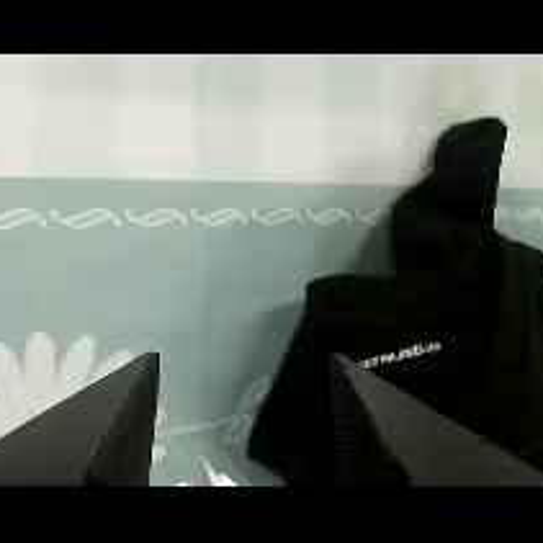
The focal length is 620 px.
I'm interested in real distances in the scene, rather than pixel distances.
What's the as-the-crow-flies distance from the point at [122, 173] to the point at [37, 387]? Round it. Don't use digits.
Answer: Eleven centimetres
What's the depth of the point at [245, 196] in this frame? Round it. Don't use digits.
Answer: Thirty-three centimetres
Q: distance between the point at [68, 204] and the point at [528, 214]? Round it. Don't use digits.
Answer: Thirty-two centimetres
In this picture, how far from the camera is the point at [68, 204]? Round it. Don't use digits.
Answer: Twenty-eight centimetres
Guess how far the point at [122, 173] is from the lens. Round it. Don't use digits.
Answer: Twenty-nine centimetres
Could you check which is nearer to the camera, the point at [70, 240] or the point at [528, 214]?
Answer: The point at [70, 240]
